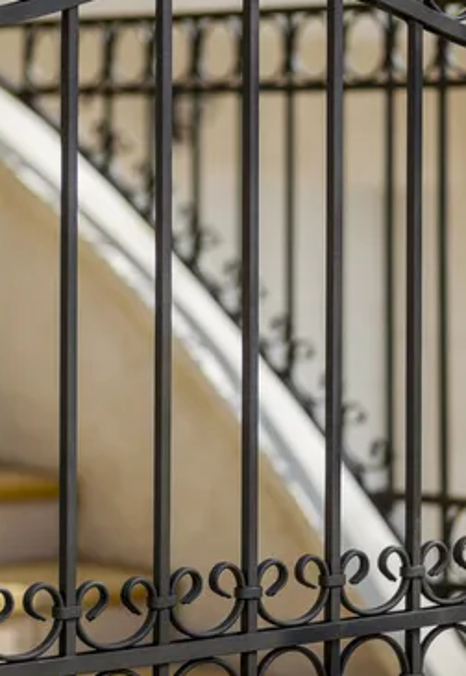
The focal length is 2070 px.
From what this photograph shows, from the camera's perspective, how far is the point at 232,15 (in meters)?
6.52

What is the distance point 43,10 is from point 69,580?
98cm

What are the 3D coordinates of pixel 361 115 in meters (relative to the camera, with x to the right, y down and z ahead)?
(0.62, -1.08, 10.03)

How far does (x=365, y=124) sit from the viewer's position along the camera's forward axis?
9999 mm

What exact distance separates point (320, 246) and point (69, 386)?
6280 millimetres

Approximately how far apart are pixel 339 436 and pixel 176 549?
2.48 m

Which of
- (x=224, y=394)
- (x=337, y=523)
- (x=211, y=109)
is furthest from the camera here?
(x=211, y=109)

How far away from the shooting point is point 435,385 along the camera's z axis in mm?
10120

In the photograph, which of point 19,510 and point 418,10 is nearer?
point 418,10

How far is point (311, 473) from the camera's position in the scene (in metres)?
5.99

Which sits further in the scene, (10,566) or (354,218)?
(354,218)

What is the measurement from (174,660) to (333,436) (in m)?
0.53

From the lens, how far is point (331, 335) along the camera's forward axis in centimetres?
391

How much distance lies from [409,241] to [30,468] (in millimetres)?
3035

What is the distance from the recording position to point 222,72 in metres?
9.73

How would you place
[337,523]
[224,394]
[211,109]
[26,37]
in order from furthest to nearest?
[211,109], [26,37], [224,394], [337,523]

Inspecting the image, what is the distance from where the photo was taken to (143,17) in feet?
22.1

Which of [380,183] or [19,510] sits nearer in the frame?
[19,510]

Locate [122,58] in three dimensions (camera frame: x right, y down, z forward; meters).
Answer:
(-0.50, -1.27, 9.36)

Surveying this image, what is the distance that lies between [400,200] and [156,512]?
6.23m

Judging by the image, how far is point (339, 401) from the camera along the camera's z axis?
393 centimetres

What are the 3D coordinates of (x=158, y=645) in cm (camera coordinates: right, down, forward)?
(-13, 54, 365)

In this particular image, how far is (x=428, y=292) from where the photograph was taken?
9.68 meters
